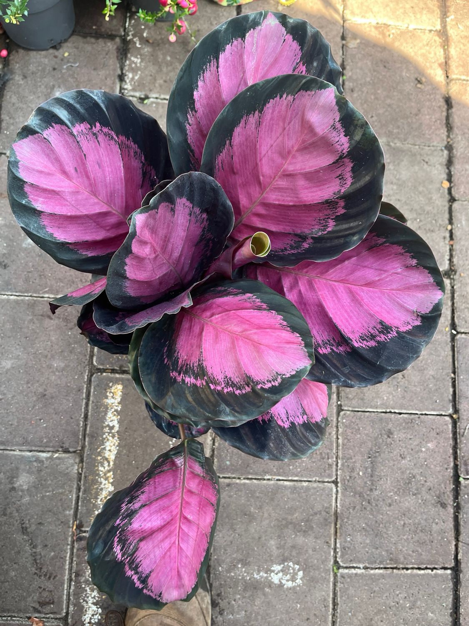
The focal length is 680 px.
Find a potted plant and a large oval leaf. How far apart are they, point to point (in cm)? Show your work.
Potted plant: at (222, 270), depth ≈ 58.1 cm
Large oval leaf: at (365, 304), depth ≈ 57.1 cm
Difference in the image plane ≈ 12.3 cm
Depth difference = 58.1 − 57.1 = 1.0 cm
Distance = √(difference in the image plane² + depth difference²) = √(12.3² + 1.0²) = 12.3 cm
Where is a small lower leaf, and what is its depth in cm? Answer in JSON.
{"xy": [157, 531], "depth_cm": 60.0}
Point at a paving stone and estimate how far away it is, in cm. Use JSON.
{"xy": [395, 490], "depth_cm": 95.7}
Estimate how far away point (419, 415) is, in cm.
96.7
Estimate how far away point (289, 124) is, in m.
0.505
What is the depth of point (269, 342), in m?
0.503
